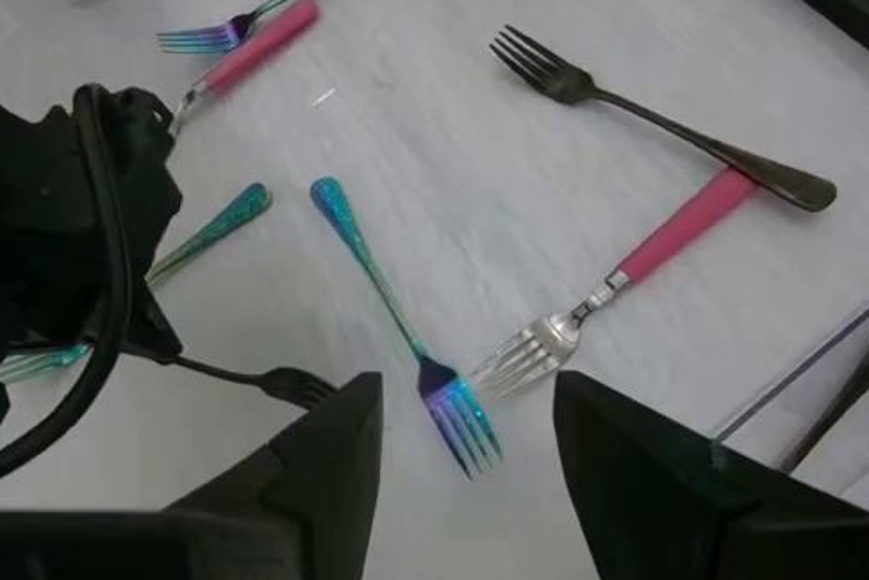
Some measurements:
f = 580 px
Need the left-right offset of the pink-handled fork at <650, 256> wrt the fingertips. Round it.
12 centimetres right.

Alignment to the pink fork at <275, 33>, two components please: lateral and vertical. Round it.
11 centimetres left, 9 centimetres up.

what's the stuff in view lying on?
a pale, whitish-grey flat surface

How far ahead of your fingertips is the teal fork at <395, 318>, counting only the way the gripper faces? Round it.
21 centimetres.

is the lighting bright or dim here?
fairly dim and muted

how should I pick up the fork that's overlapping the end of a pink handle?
lift it straight up by its bare neck, off the pink handle

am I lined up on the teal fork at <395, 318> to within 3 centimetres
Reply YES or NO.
NO.

